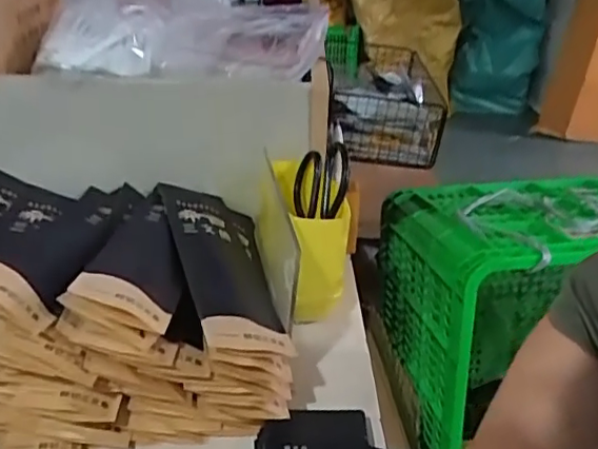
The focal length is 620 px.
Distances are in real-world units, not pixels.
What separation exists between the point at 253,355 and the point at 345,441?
0.093 m

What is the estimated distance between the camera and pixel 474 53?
2.276 meters

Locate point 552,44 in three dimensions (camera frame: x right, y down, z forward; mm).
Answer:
(904, -641, 2206)

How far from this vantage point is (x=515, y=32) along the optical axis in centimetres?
234.1

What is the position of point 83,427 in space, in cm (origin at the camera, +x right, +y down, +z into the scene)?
(-16.1, 15.2, 46.3)

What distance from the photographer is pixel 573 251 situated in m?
0.719

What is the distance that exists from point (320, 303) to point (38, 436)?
257 millimetres

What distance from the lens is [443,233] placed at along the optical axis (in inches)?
33.15

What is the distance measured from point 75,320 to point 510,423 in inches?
11.85

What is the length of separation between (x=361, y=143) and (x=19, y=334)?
0.454 metres

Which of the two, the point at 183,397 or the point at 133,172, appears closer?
the point at 183,397

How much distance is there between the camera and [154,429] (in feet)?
1.562

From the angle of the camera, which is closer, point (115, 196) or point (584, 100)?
point (115, 196)

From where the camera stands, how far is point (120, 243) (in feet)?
1.800

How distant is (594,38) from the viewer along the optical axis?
7.305ft

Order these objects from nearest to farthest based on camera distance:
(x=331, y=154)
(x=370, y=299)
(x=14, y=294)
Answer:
1. (x=14, y=294)
2. (x=331, y=154)
3. (x=370, y=299)

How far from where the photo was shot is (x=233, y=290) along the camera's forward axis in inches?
22.87

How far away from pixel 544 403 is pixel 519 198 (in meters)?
0.592

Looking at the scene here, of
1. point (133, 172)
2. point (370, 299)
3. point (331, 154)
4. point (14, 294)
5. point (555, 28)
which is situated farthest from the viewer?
point (555, 28)

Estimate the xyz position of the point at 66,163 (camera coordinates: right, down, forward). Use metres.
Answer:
(-0.328, -0.086, 0.874)

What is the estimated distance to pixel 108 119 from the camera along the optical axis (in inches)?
28.56

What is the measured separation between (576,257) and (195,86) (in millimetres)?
468

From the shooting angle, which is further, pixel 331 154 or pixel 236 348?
pixel 331 154
